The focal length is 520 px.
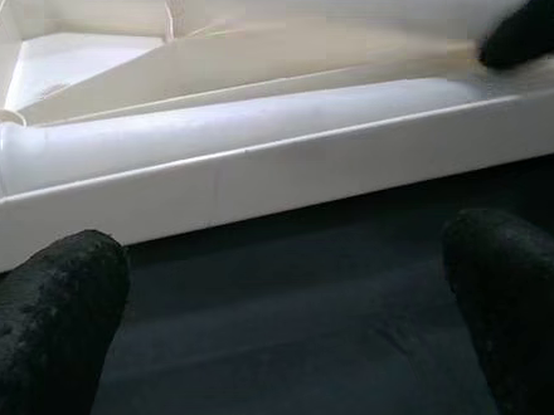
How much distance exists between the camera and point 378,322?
0.548ft

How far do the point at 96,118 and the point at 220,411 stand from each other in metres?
0.128

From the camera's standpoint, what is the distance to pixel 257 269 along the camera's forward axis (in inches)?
7.27

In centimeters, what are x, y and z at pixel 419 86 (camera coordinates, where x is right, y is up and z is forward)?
(5.7, 4.8, 20.7)

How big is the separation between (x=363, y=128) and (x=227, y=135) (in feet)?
0.163

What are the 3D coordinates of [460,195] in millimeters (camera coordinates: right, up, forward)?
(75, 5, 214)

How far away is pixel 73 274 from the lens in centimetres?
7.8

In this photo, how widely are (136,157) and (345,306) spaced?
0.089 meters

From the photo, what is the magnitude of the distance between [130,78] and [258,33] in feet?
0.255

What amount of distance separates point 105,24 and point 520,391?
14.61 inches

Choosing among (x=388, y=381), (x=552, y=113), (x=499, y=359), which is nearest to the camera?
(x=499, y=359)

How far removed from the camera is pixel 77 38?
36.6 cm

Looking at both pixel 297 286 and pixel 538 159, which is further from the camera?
pixel 538 159

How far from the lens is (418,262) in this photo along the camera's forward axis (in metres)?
0.187

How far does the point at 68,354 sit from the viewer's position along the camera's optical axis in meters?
0.072

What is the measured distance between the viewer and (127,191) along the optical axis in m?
0.176

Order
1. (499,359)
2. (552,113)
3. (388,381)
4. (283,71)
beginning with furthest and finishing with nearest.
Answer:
(283,71) → (552,113) → (388,381) → (499,359)

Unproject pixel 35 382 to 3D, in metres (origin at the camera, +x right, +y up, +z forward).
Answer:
(-0.030, -0.022, 0.063)

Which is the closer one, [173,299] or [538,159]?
[173,299]

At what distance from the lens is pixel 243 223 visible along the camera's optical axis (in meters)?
0.204

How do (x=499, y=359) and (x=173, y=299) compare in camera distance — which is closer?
(x=499, y=359)

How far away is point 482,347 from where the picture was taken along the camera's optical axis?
0.087m

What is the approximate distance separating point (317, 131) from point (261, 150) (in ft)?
0.085
